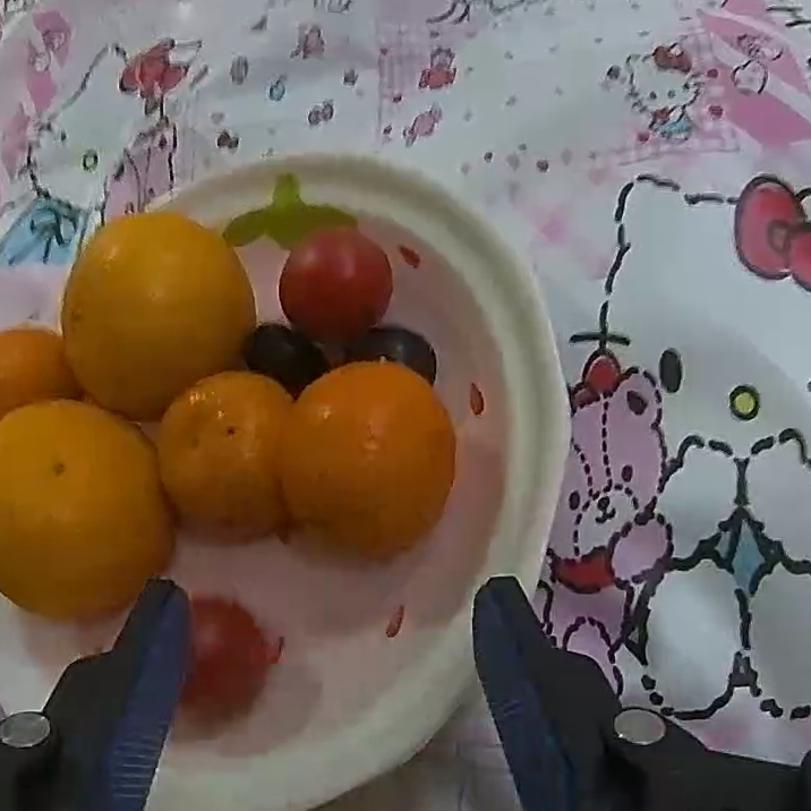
Suppose a robot drags the red fruit at x=230, y=650 a little to the left. Relative to the image, is that toward the centre or away from the centre?
Away from the centre
Would cropping away the right half of this picture keep the red fruit at x=230, y=650 in view?
Yes
